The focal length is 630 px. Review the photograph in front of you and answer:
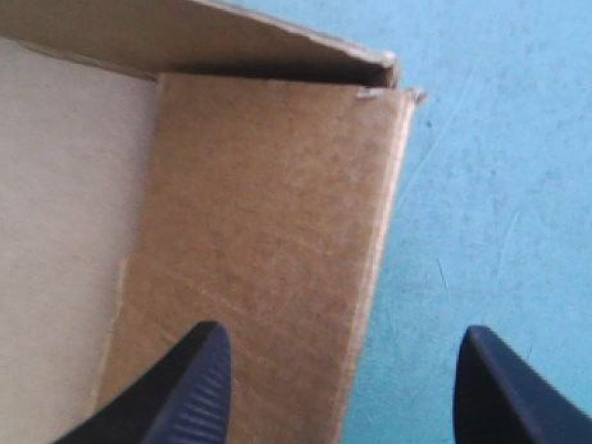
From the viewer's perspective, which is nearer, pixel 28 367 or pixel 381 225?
pixel 381 225

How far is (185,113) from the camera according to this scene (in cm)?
19.2

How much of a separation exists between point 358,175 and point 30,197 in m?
0.146

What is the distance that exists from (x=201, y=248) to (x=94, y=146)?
0.077 m

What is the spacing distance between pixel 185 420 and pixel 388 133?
0.200 ft

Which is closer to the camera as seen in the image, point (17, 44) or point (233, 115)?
point (233, 115)

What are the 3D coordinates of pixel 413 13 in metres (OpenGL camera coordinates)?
(0.044, 0.078, -0.232)

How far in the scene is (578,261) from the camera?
0.809 ft

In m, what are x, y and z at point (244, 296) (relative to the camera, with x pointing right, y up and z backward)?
(-0.012, -0.018, -0.153)

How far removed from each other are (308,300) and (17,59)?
14.9 cm

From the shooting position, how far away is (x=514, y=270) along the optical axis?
0.804 feet

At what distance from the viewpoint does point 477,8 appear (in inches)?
9.20

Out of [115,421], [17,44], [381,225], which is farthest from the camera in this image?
[17,44]

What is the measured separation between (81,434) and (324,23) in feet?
0.593

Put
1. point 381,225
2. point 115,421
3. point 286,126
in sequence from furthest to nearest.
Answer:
point 286,126
point 381,225
point 115,421

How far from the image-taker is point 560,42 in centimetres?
23.8

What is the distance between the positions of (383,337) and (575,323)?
78 mm

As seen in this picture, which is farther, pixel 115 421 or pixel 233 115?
pixel 233 115

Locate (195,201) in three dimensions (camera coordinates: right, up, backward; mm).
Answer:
(-28, 6, -180)

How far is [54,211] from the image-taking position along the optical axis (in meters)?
0.227

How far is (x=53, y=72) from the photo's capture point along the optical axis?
223 millimetres

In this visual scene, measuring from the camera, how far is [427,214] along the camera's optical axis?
240 mm

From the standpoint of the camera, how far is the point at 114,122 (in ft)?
0.742
